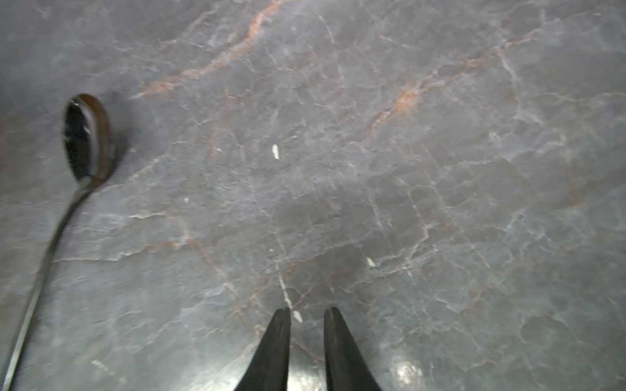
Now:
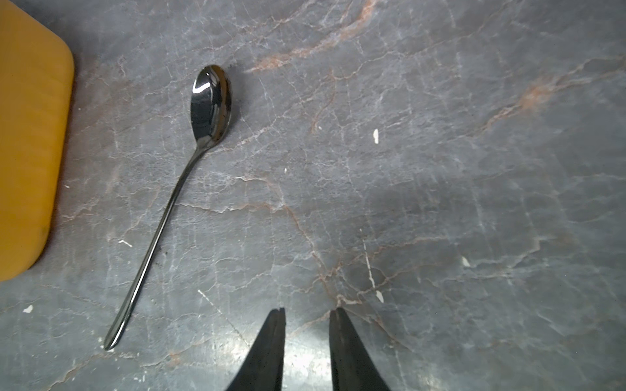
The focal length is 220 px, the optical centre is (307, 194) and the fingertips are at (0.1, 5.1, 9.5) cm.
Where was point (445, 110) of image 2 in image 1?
[335, 119]
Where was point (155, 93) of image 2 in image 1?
[20, 131]
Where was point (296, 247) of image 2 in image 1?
[206, 283]
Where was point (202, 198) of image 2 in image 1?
[91, 248]
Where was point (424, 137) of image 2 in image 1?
[320, 147]
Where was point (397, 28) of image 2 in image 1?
[283, 45]
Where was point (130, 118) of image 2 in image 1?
out of view
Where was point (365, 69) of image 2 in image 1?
[257, 86]
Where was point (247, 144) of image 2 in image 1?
[140, 177]
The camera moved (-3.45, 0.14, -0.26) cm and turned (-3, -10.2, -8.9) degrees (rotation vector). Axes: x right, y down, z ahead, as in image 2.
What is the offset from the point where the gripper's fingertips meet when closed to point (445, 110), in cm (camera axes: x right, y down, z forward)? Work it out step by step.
In image 1: (335, 119)
Lens distortion: small
Without the rotation = (335, 119) rotated by (3, 10.2, 8.9) degrees = (390, 111)
Parallax in x = 390 - 445 = -55 px
Pixels from centre = 390 - 307 = 83 px
Depth = (focal length × move right - pixels from centre × move ahead) / parallax = (220 × (-3.45) - 83 × (-0.26)) / (-55) = (-759 - (-21.58)) / (-55) = -737.42 / (-55) = 13.4 cm
Right of the camera ≈ 8.5 cm
Down from the camera ≈ -4.8 cm
From the fingertips = (right, down, depth) - fingertips = (8.5, -4.8, 13.4) - (0.1, 5.1, 9.5) = (8.4, -9.9, 3.9) cm
If I closed now, would that point be between the fingertips? no
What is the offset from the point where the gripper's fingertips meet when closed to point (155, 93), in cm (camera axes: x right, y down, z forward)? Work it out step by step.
In image 1: (20, 131)
Lens distortion: small
Without the rotation = (20, 131) rotated by (3, 10.2, 8.9) degrees = (114, 96)
Parallax in x = 114 - 155 = -41 px
Pixels from centre = 114 - 307 = -193 px
Depth = (focal length × move right - pixels from centre × move ahead) / parallax = (220 × (-3.45) - (-193) × (-0.26)) / (-41) = (-759 - 50.18) / (-41) = -809.18 / (-41) = 19.7 cm
Right of the camera ≈ -13.7 cm
Down from the camera ≈ -8.5 cm
From the fingertips = (right, down, depth) - fingertips = (-13.7, -8.5, 19.7) - (0.1, 5.1, 9.5) = (-13.8, -13.6, 10.2) cm
If I closed now, would that point be between the fingertips? no
